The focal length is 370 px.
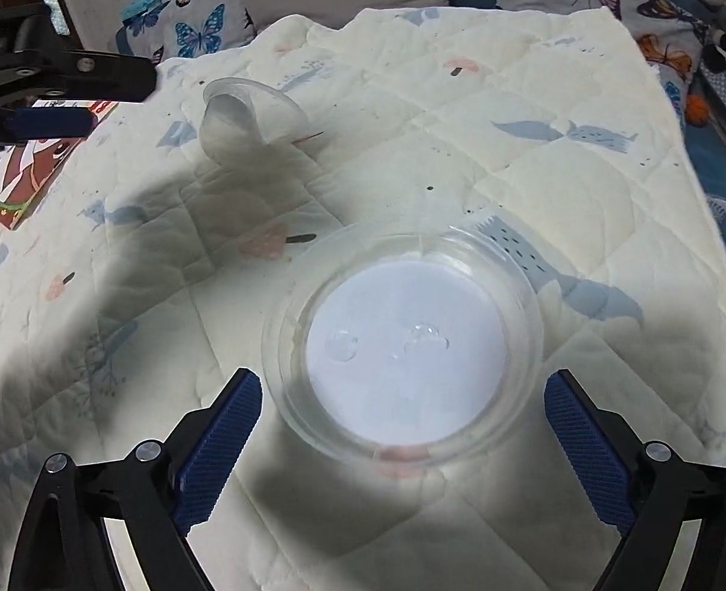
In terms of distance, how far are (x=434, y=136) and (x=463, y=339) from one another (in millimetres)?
127

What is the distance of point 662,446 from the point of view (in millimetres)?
60

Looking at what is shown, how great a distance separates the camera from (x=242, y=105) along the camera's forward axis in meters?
0.168

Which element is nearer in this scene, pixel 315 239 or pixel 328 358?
pixel 328 358

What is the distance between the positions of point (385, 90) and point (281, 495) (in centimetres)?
25.2

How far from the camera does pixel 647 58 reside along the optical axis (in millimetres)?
567

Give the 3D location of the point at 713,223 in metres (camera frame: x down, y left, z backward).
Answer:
(-0.036, -0.190, -0.132)

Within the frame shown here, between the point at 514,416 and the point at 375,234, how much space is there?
0.320ft

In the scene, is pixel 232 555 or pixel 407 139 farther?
pixel 407 139

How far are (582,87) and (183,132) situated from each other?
0.318 m

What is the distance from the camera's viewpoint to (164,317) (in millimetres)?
164

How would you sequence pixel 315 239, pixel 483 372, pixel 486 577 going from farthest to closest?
pixel 315 239
pixel 483 372
pixel 486 577

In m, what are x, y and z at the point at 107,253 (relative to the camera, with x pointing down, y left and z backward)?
(-0.024, 0.170, -0.202)

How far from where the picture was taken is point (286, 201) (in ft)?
0.622

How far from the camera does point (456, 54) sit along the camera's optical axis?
0.249m

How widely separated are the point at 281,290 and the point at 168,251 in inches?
3.27

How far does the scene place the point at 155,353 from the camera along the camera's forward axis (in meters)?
0.154

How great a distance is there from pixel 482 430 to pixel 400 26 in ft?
1.140

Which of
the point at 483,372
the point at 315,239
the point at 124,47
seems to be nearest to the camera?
the point at 483,372

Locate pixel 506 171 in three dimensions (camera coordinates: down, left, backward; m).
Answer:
(-0.064, -0.073, -0.174)

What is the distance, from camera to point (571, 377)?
97 mm

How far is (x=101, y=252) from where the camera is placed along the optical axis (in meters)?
0.205

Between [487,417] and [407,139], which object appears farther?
[407,139]
